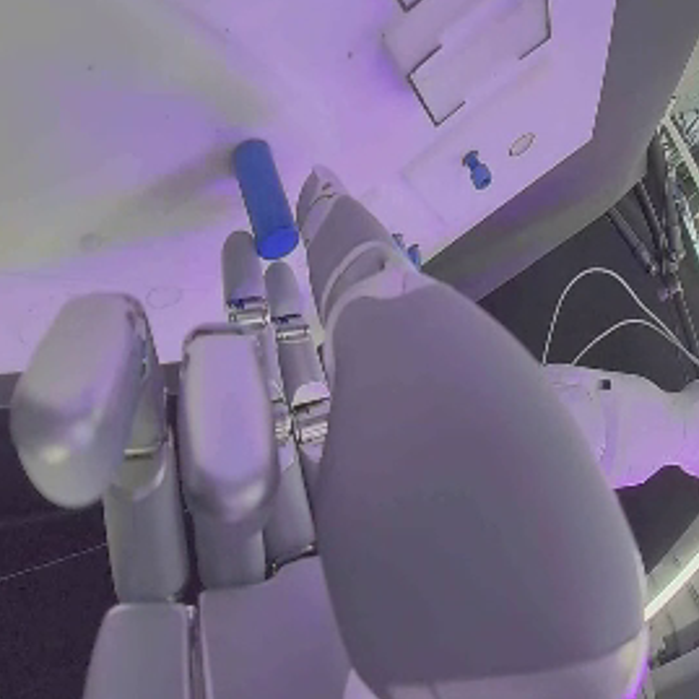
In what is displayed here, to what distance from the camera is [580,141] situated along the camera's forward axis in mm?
262

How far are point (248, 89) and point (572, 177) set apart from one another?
380 millimetres

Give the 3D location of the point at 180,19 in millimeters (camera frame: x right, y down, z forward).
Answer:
(-54, -81, 84)

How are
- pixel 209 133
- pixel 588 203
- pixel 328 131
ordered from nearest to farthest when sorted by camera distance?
pixel 209 133, pixel 328 131, pixel 588 203

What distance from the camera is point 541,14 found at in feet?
0.347

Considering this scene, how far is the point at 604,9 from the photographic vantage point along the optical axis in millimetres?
129

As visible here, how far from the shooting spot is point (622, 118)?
0.830 feet

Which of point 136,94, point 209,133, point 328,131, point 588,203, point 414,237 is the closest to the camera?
point 136,94

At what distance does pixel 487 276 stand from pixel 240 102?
0.508 metres

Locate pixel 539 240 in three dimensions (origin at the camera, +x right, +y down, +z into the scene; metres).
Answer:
(0.305, -0.142, 0.503)

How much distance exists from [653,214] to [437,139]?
0.712m

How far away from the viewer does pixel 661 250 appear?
54.1 centimetres

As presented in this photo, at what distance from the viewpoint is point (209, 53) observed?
9.8cm

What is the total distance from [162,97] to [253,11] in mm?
40

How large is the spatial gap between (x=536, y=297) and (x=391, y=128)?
2.020 feet

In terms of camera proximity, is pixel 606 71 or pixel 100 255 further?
pixel 606 71

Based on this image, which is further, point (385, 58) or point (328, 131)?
point (328, 131)

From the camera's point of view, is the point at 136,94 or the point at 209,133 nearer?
the point at 136,94

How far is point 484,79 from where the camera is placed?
134mm

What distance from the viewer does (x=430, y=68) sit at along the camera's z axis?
0.118m

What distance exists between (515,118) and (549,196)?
20.8cm

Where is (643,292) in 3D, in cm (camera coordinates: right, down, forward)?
(61.8, -9.5, 57.3)

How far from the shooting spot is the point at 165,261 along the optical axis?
6.99 inches
